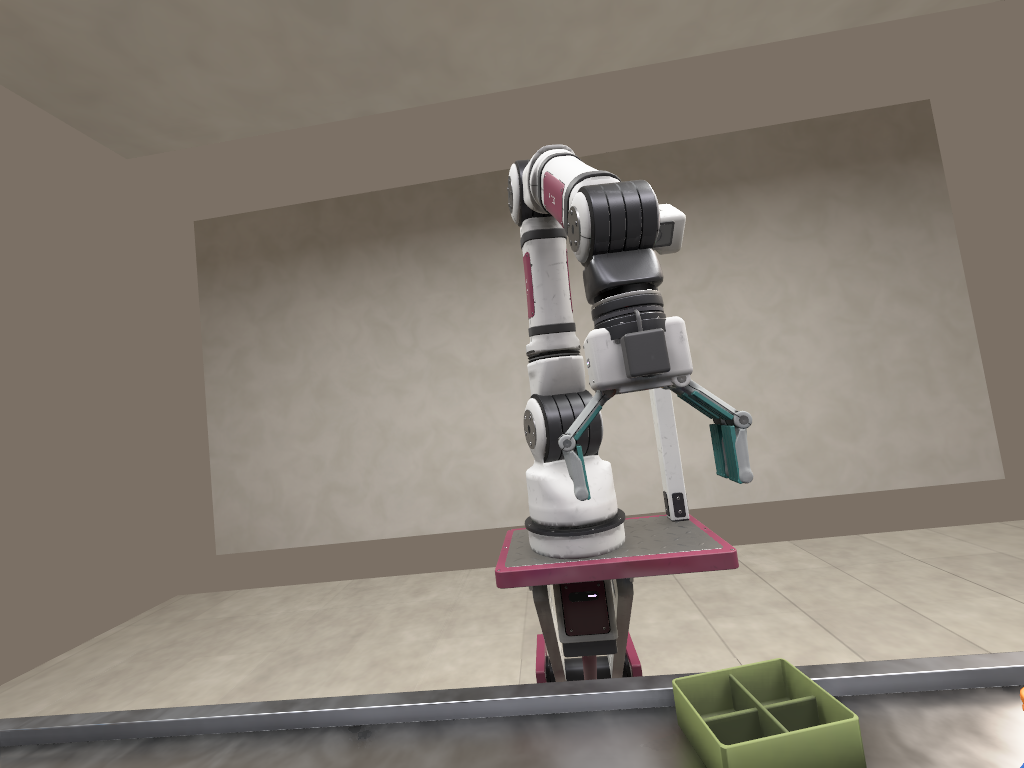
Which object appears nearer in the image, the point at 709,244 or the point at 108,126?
the point at 108,126

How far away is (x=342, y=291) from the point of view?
469.2 centimetres

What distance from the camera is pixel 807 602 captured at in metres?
2.231

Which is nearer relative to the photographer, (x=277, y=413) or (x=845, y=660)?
(x=845, y=660)

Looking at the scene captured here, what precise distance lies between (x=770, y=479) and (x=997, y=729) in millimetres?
4464

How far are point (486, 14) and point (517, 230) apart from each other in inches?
87.53

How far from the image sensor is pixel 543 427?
24.88 inches

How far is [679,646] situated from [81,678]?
3.373m

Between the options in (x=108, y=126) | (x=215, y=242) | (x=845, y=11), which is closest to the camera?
(x=845, y=11)

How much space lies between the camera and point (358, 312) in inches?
183.50

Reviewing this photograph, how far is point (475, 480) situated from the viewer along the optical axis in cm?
443.5

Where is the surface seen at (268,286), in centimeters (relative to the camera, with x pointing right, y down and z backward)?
(-289.1, -115.7, -477.4)

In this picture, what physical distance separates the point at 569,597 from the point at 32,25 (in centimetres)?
381.5

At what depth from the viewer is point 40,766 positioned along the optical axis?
468 mm

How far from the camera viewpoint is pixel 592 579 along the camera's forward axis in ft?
1.897

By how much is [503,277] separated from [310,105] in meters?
2.276

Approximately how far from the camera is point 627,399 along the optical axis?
434.7 centimetres

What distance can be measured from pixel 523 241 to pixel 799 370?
4646 mm

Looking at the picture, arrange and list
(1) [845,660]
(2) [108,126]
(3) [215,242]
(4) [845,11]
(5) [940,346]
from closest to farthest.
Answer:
(1) [845,660] → (4) [845,11] → (2) [108,126] → (5) [940,346] → (3) [215,242]

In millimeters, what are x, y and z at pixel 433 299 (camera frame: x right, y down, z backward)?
(-897, -965, -4594)

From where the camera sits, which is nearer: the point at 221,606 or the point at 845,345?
the point at 221,606

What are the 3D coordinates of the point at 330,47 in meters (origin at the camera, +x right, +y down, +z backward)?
(-1.120, -2.076, -2.481)

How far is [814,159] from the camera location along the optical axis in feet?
14.189
